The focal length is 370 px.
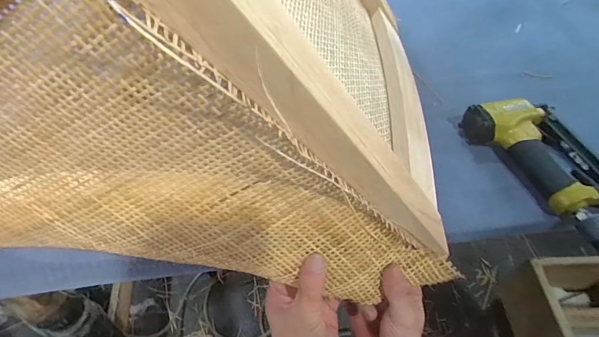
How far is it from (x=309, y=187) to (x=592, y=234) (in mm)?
325

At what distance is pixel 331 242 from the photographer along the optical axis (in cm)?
32.9

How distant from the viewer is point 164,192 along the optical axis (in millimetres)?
285

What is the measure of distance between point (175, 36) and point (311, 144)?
106mm

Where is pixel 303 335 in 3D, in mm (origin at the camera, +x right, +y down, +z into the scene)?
(4, 146, 321)

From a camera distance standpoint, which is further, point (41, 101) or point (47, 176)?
point (47, 176)

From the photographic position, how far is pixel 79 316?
2.074 ft

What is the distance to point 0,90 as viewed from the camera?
0.222m

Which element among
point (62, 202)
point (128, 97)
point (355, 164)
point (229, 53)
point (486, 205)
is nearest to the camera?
point (229, 53)

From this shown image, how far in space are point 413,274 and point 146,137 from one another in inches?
11.13

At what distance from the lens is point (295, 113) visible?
0.228 m

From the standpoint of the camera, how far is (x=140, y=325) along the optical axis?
106.4 cm

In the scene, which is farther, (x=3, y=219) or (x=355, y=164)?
(x=3, y=219)

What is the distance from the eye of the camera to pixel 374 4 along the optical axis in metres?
0.592

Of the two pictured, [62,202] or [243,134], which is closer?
[243,134]

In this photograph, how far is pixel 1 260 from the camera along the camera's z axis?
37.4 centimetres

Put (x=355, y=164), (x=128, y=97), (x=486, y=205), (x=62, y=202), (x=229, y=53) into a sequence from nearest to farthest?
(x=229, y=53) → (x=128, y=97) → (x=355, y=164) → (x=62, y=202) → (x=486, y=205)

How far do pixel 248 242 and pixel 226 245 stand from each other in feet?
0.064

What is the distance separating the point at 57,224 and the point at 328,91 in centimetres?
24.8

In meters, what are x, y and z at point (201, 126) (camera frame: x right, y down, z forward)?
(-0.065, -0.028, 0.244)

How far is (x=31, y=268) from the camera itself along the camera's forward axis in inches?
14.63

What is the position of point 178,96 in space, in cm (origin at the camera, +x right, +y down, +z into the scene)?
(-7.4, -4.4, 22.7)

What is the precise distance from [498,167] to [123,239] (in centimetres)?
44.5
